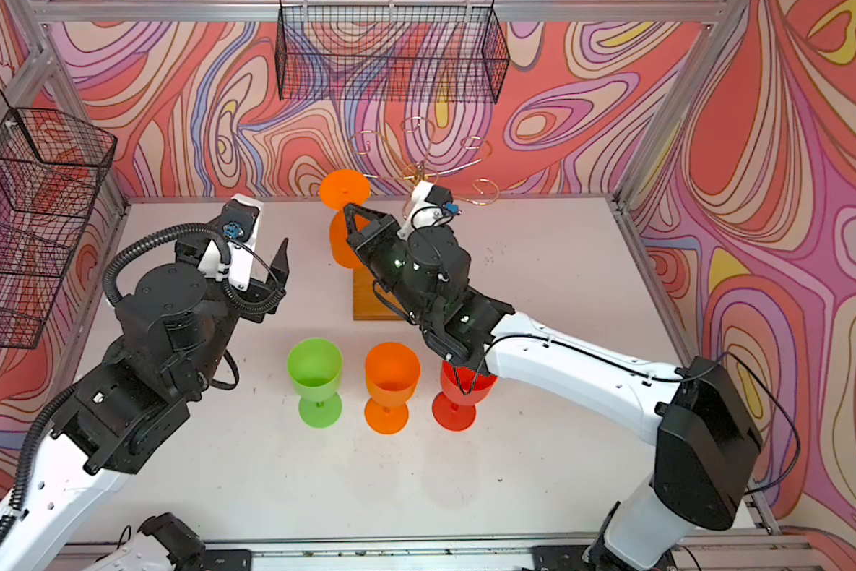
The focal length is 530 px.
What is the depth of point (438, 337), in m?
0.60
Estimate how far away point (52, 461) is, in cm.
41.8
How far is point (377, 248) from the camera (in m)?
0.67
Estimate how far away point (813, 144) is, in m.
0.77
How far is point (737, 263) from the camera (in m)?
0.91
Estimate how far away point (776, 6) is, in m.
0.85
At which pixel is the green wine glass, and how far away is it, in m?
(316, 363), 0.839 m
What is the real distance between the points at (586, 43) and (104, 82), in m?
0.94
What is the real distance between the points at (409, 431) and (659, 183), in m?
0.78
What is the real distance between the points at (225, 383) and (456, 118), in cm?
81.5
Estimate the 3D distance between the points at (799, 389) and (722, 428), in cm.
45.4
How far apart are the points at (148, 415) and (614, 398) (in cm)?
41.2
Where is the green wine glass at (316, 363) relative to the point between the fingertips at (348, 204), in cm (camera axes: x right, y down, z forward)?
-5.2, 24.4, 8.5
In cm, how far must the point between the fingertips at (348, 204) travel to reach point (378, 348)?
22.3
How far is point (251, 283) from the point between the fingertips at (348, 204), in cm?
25.8
